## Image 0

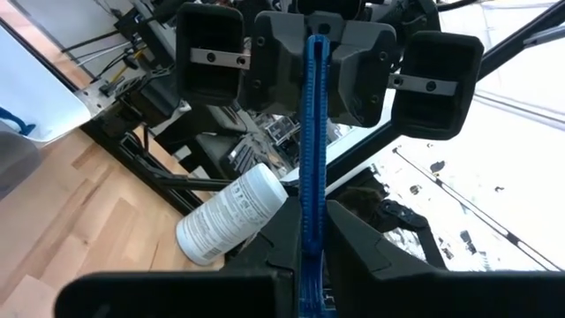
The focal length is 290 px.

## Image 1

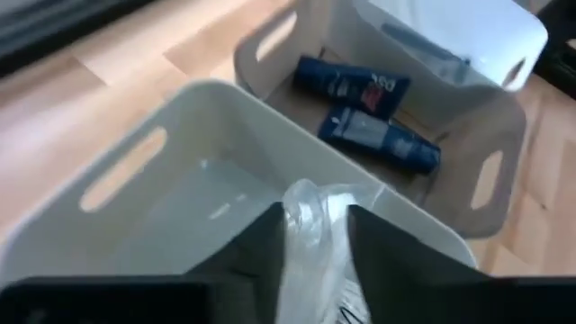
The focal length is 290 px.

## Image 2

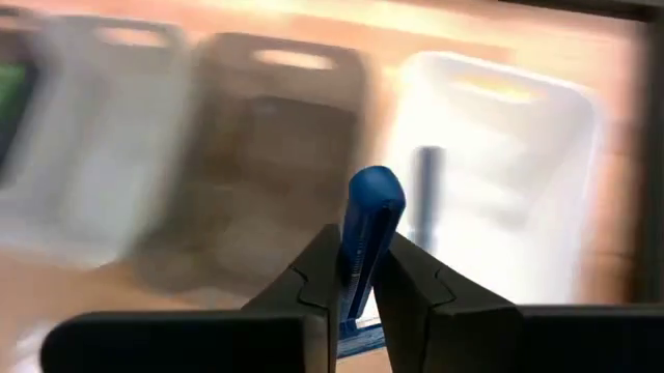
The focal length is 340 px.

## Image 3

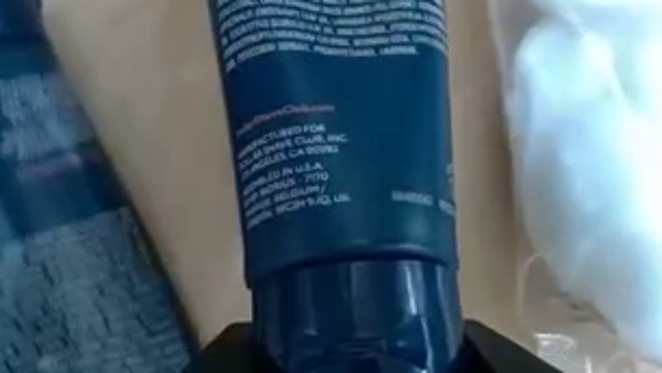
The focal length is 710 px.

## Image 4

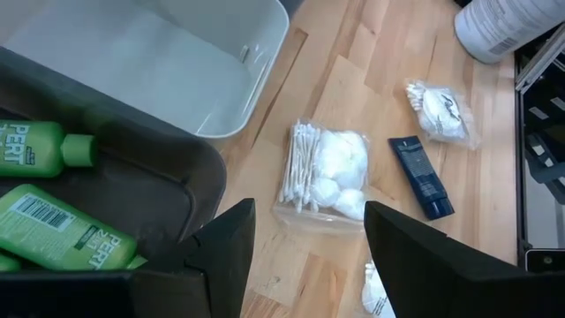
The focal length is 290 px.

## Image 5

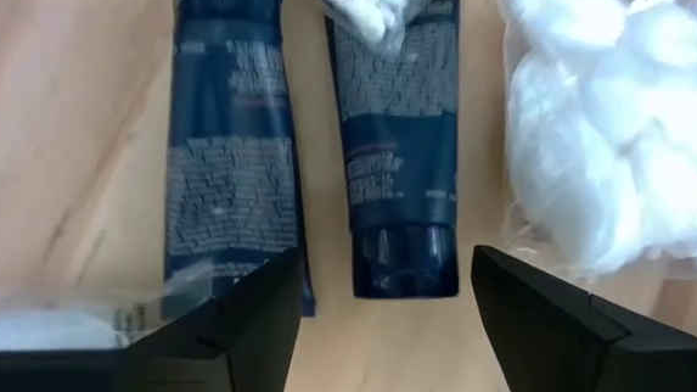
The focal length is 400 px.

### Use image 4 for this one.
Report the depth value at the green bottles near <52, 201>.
around 0.6 feet

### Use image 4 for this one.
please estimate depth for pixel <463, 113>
around 1.3 feet

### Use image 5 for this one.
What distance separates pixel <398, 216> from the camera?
around 0.3 feet

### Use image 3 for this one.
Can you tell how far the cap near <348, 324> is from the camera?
around 0.3 feet

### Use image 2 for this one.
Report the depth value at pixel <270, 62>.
around 0.9 feet

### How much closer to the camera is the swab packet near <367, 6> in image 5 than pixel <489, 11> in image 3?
0.1 feet

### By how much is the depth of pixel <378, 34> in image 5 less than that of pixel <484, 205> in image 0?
11.7 feet

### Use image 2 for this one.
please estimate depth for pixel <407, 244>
around 0.3 feet

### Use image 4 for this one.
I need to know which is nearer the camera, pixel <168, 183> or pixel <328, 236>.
pixel <168, 183>

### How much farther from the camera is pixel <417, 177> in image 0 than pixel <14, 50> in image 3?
14.3 feet

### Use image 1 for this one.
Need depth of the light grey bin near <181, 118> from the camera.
around 0.6 feet

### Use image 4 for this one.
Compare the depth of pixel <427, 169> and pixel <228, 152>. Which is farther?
pixel <427, 169>

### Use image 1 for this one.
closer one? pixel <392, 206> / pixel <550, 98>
pixel <392, 206>

